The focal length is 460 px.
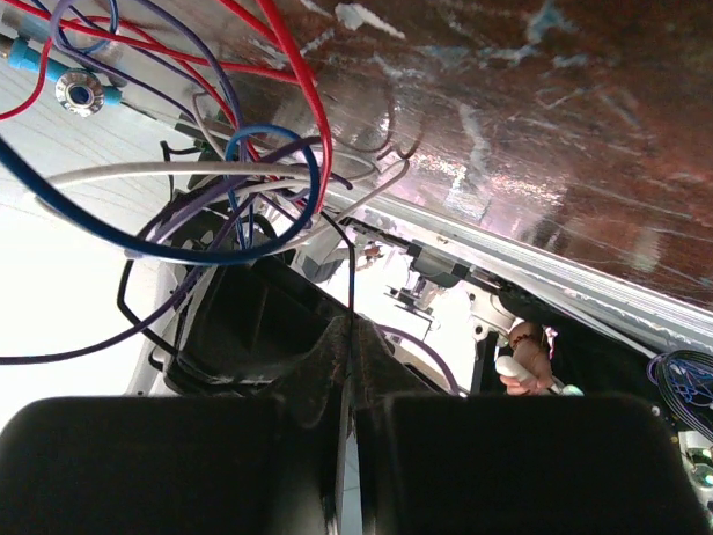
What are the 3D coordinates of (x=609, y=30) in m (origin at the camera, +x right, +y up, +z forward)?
(0.028, 0.026, 0.050)

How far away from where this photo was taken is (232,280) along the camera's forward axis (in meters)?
0.203

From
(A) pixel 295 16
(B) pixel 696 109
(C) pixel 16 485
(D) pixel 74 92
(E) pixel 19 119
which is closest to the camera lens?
(C) pixel 16 485

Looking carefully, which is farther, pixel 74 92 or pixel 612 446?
pixel 74 92

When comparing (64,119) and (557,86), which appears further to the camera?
(64,119)

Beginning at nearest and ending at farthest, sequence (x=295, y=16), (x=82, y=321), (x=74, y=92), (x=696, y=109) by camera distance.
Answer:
1. (x=696, y=109)
2. (x=295, y=16)
3. (x=74, y=92)
4. (x=82, y=321)

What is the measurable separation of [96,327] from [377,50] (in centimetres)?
88.9

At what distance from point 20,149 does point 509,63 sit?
2.590 feet

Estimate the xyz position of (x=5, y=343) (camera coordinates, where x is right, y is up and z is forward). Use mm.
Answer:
(-571, -123, 726)

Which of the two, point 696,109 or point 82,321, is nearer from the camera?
point 696,109

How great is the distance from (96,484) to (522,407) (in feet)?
0.098

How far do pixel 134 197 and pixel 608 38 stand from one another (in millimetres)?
866

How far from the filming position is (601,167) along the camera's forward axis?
88 millimetres

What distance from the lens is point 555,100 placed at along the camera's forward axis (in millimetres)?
72

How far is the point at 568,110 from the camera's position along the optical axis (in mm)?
73

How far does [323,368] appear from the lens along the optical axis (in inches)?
3.83

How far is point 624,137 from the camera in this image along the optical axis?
2.82 inches

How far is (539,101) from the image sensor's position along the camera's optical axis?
74mm

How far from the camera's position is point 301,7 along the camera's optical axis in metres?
0.082

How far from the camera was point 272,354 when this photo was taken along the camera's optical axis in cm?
19.6

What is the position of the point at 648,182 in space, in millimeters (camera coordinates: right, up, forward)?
(54, 16, 84)

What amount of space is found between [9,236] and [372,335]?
775 mm
